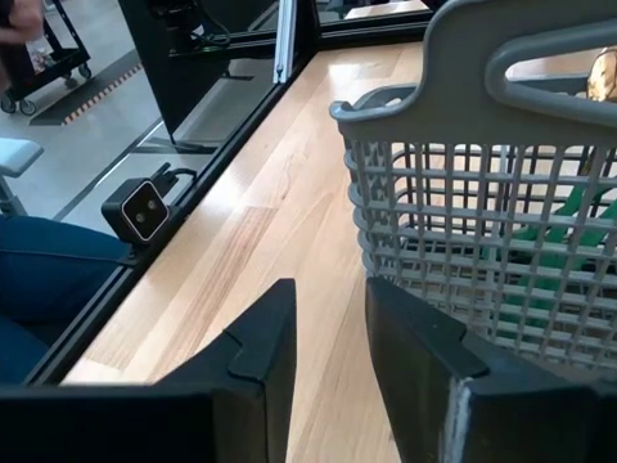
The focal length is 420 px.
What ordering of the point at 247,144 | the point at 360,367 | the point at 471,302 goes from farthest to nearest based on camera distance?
the point at 247,144, the point at 360,367, the point at 471,302

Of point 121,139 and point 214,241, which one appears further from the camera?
point 121,139

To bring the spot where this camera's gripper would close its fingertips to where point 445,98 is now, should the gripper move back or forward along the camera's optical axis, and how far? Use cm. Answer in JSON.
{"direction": "forward", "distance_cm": 2.6}

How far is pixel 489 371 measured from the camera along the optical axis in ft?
0.203

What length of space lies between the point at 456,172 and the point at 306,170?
11.18 inches

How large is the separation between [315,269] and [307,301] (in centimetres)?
3.1

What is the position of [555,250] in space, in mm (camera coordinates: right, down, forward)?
(98, 7, 170)

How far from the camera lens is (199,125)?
8.140 ft

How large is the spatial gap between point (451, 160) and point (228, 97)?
2756 millimetres

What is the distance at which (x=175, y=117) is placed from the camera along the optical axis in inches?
97.00

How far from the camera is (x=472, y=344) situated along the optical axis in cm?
7.1

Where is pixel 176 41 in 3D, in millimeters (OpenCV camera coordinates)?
(-241, -346, 750)

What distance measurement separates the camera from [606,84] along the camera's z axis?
19.7cm

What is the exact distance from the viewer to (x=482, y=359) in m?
0.065

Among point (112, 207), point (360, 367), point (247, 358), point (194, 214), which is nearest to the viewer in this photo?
point (247, 358)

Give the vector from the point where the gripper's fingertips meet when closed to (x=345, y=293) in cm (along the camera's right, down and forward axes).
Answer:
(2.1, 2.7, 19.7)

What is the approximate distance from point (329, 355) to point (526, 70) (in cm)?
41.5

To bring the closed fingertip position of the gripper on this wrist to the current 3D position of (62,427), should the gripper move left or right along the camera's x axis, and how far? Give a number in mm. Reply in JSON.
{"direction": "left", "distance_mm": 26}

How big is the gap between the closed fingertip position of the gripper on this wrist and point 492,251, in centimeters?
10.9

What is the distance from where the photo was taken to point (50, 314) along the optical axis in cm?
78.0

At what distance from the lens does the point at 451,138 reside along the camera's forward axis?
0.480 feet

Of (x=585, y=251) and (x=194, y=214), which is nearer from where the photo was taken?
(x=585, y=251)

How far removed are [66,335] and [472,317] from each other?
0.305m

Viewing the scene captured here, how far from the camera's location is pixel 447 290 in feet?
0.695

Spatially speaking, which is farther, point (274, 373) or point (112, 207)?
point (112, 207)

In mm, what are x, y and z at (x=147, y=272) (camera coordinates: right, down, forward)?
(-145, 36, 370)

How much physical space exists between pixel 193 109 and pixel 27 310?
213.3cm
